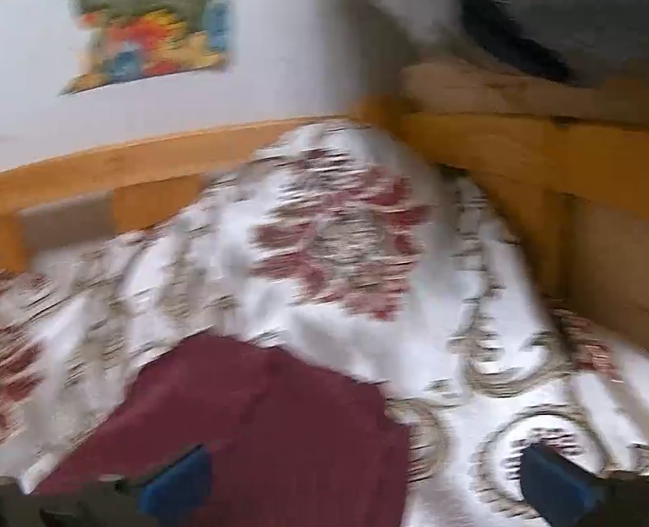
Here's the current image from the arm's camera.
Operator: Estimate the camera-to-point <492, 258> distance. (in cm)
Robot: 36.7 cm
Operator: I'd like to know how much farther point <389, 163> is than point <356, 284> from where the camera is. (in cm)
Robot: 7.8 cm
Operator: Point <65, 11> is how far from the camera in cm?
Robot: 56.5 cm
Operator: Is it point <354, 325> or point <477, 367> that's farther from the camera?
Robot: point <354, 325>
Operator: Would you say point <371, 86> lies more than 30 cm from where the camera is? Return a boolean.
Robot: true
